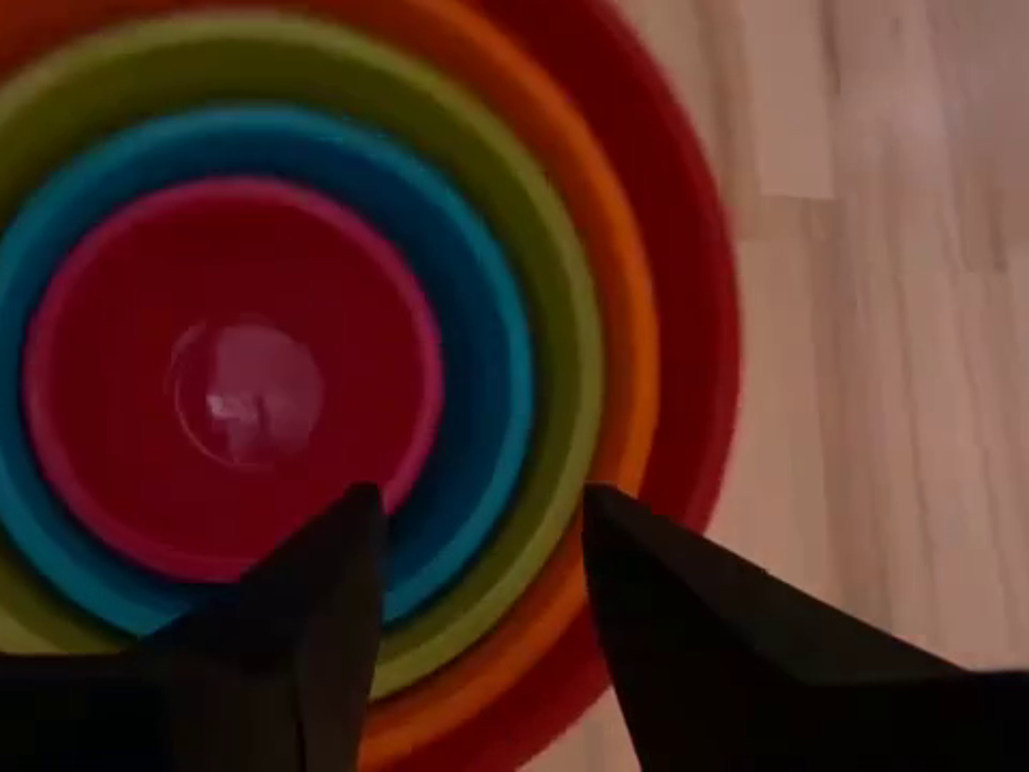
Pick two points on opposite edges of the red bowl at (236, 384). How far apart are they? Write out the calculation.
Physical size ~ 10.9 cm
Opposite edges: (39, 454), (417, 287)
Size in pixels = sqrt((417 - 39)**2 + (454 - 287)**2) = 413 px
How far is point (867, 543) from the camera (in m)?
0.31
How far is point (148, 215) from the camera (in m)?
0.20
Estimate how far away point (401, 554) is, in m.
0.19
